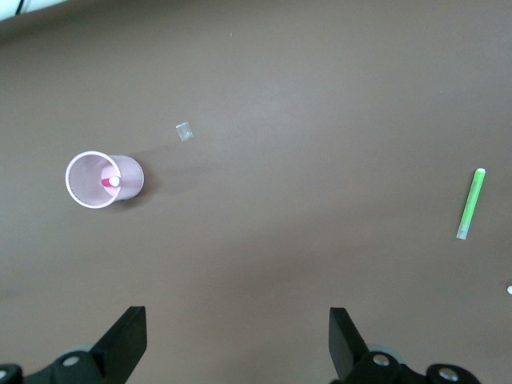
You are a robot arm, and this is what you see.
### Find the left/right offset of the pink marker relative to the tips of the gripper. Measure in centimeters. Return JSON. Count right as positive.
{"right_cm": -20.3}

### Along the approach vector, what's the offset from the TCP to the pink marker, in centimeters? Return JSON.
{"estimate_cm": 30.0}

